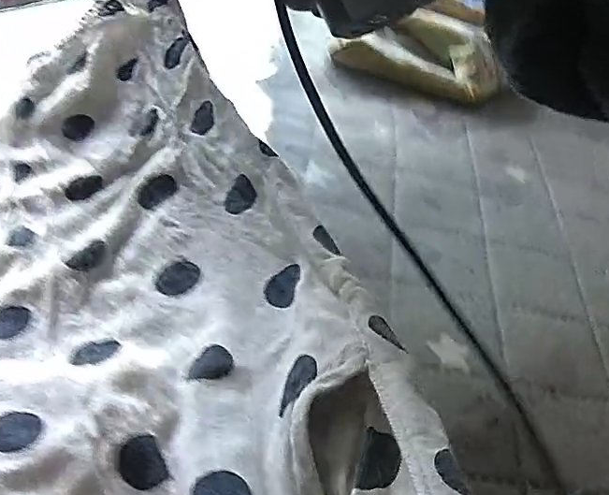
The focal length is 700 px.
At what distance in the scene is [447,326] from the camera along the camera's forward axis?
11.11 inches

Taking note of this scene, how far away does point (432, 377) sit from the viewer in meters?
0.255

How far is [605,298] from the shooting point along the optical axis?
31.8 centimetres

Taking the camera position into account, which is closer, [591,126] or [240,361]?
[240,361]

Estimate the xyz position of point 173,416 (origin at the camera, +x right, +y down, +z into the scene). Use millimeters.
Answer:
(-46, 56, 228)

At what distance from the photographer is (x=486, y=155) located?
434mm

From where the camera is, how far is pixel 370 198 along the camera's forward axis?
1.183 ft

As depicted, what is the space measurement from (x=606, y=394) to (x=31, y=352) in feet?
0.755

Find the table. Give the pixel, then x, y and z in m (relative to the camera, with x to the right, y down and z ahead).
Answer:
[599,270], at (0.153, 0.010, 0.338)

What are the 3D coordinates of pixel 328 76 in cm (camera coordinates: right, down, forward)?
(1.4, -12.7, 50.3)

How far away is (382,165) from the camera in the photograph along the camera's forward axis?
396mm

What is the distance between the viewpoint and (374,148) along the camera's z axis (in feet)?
1.354

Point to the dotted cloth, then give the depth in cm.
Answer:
(10, 289), 27.1 cm

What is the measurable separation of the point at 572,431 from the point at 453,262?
0.355ft

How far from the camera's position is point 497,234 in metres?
0.353

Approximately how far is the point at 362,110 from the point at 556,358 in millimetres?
240

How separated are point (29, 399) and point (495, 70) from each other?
0.449 meters

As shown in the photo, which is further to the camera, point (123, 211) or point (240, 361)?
point (123, 211)
